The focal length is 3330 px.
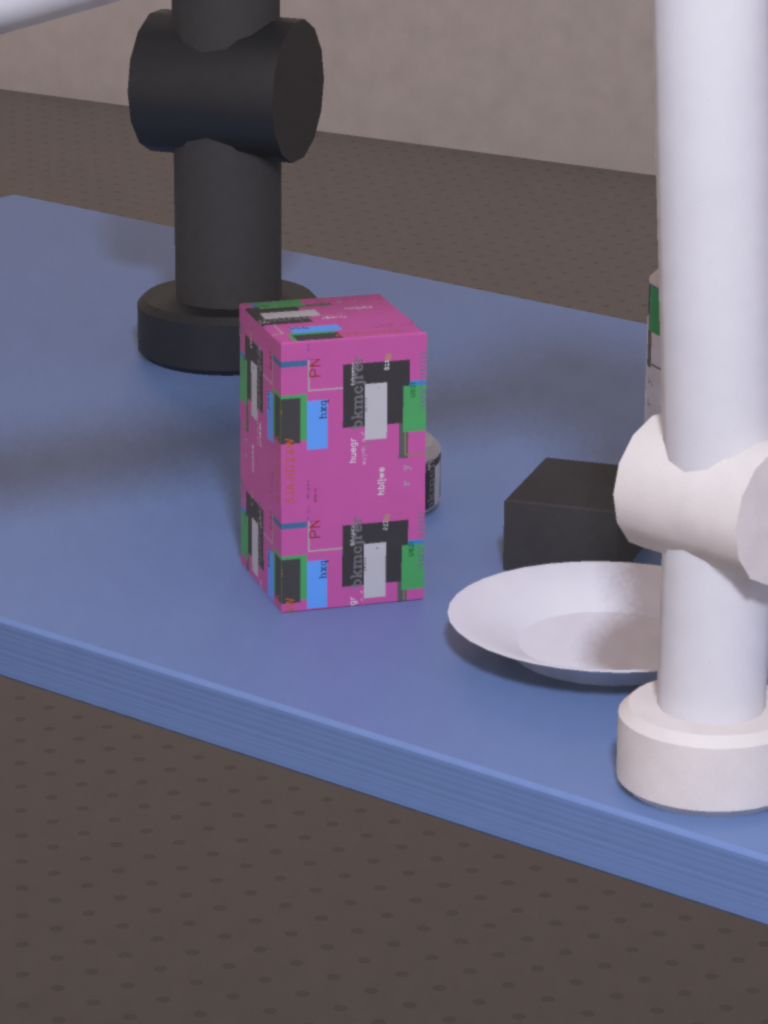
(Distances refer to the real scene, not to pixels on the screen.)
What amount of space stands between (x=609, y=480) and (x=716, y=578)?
1.054 feet

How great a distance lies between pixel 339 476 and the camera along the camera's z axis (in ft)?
5.059

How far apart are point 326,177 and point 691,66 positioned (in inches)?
165.18

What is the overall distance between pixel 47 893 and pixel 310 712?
1.405m

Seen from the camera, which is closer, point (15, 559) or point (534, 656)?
point (534, 656)

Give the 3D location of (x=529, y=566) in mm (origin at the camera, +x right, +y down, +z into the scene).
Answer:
(70, 26, 1610)

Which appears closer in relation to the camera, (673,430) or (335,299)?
(673,430)

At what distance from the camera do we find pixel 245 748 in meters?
1.465

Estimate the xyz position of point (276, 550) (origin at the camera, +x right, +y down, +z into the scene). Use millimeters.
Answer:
(-50, 18, 1553)

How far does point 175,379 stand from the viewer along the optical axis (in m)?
1.928

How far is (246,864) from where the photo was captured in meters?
2.858

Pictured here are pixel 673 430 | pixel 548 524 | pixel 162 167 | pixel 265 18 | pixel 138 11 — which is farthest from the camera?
pixel 138 11

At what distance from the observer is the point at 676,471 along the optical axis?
1308 mm

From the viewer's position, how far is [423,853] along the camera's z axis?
2.883 metres

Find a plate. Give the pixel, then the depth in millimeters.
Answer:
(569, 620), 1538 millimeters

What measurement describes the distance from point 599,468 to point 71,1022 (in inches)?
42.23

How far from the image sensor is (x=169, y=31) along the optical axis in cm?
191.0

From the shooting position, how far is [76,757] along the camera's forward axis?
3.082 meters
